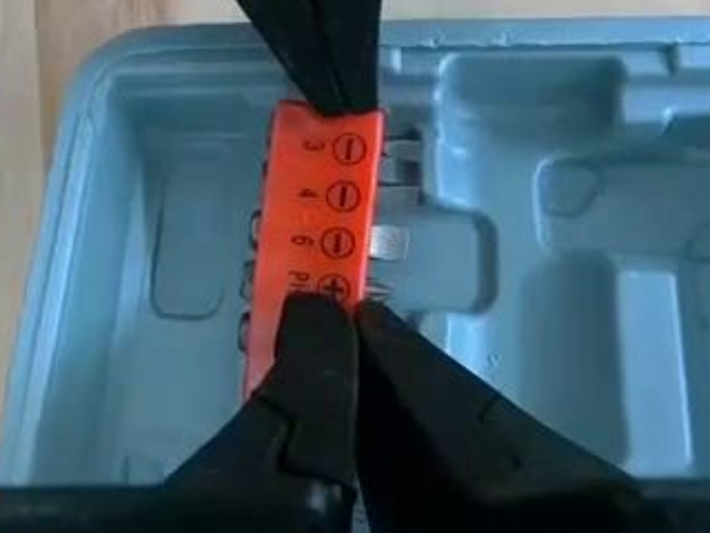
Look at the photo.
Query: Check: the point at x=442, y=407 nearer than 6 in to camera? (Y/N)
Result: Y
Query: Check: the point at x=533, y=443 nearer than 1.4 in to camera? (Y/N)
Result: N
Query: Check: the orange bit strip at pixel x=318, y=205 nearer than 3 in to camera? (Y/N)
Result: N
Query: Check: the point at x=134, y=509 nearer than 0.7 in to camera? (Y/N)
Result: N
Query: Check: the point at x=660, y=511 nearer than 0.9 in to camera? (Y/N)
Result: N
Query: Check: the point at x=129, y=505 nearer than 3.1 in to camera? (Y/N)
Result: Y
